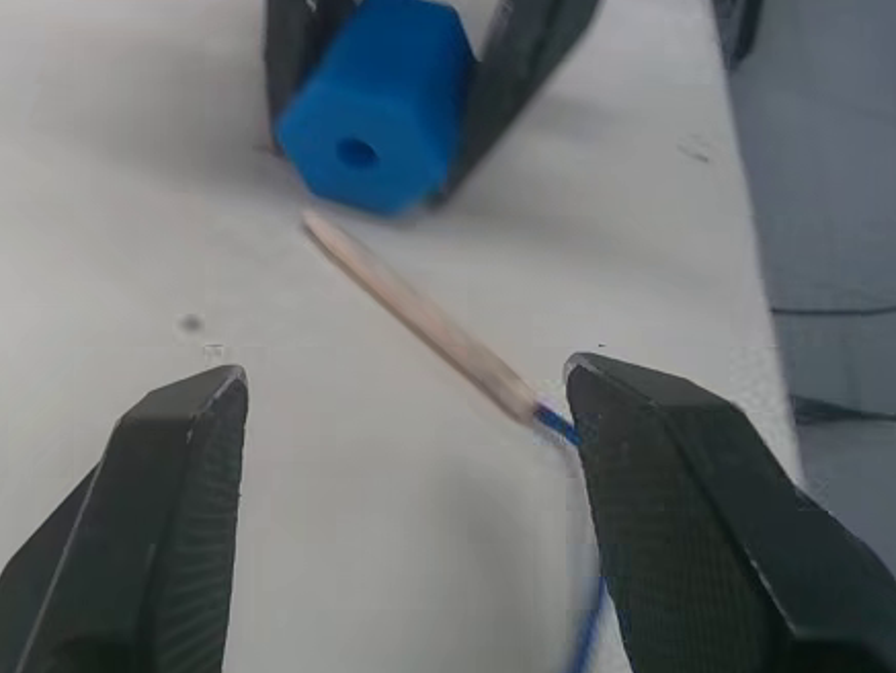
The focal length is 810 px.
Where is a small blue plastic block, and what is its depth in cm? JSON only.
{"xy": [370, 128], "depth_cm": 13.7}
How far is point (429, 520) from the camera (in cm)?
12.4
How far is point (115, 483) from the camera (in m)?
0.069
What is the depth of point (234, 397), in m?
0.091
